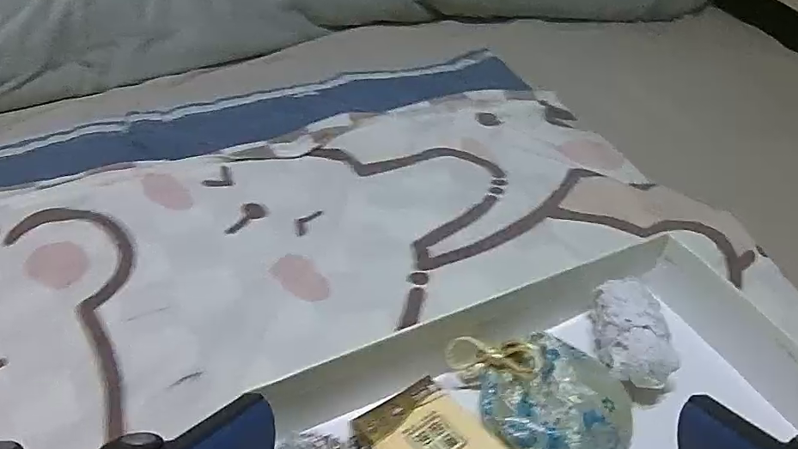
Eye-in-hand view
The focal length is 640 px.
Q: To tow the yarn roll further from the centre of the photo, which side of it should the rope be tied to, right or left?
A: right
Q: After exchanging the two side halves of this picture, would the right half contain the pouch?
A: no
